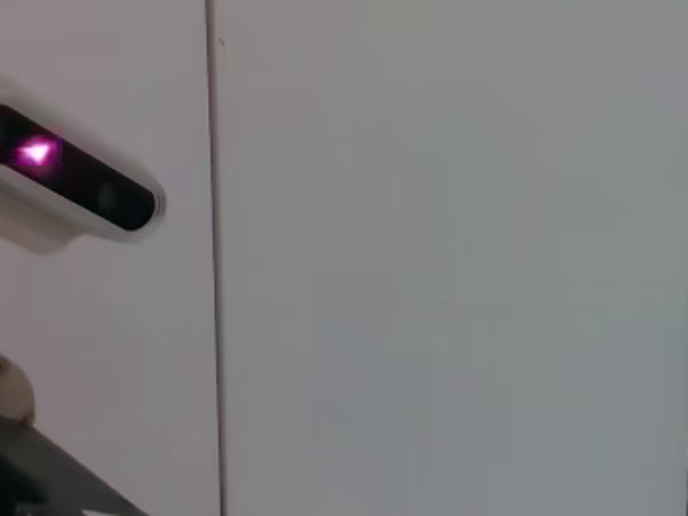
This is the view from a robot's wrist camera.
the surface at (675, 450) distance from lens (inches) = 36.6
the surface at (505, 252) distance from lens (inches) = 33.0
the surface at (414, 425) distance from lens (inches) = 32.6
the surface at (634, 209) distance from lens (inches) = 34.6
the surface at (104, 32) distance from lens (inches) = 28.1
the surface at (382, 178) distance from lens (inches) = 31.2
